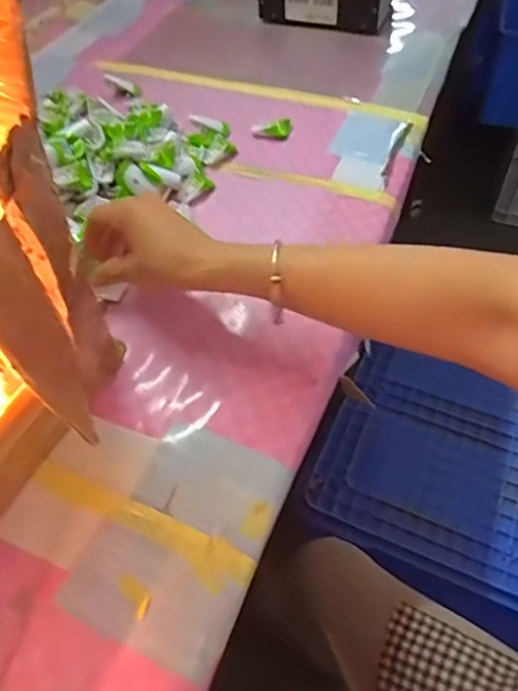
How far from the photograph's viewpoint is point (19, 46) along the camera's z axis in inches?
11.40

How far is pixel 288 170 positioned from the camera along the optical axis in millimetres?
621

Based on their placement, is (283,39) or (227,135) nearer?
(227,135)

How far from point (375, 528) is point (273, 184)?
479mm

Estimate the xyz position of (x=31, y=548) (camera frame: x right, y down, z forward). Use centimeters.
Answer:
(-15.0, 13.4, 37.8)

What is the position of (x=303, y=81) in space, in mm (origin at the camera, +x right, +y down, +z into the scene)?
(67, -404, 851)

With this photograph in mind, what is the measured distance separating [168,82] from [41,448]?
0.530m

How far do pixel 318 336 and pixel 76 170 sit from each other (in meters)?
0.281

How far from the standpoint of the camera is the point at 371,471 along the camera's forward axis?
2.704 ft

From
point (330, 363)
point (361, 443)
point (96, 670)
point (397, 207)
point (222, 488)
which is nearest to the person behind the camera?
point (96, 670)

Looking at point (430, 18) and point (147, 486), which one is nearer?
point (147, 486)

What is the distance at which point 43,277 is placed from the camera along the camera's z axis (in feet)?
1.047

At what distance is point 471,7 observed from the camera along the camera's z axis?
0.875 meters

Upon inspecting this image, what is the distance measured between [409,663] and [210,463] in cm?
29.6

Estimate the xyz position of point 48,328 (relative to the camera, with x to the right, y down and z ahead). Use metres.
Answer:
(-0.125, -0.010, 0.334)

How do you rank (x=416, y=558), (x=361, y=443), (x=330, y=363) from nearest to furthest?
(x=330, y=363), (x=416, y=558), (x=361, y=443)

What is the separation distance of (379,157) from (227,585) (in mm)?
460

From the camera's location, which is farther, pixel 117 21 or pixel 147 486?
pixel 117 21

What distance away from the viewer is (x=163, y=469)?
0.408m

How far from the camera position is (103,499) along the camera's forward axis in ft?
1.297

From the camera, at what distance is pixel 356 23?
78.1 centimetres

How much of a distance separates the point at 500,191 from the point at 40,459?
1.492 m

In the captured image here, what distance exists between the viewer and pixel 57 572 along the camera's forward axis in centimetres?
36.6
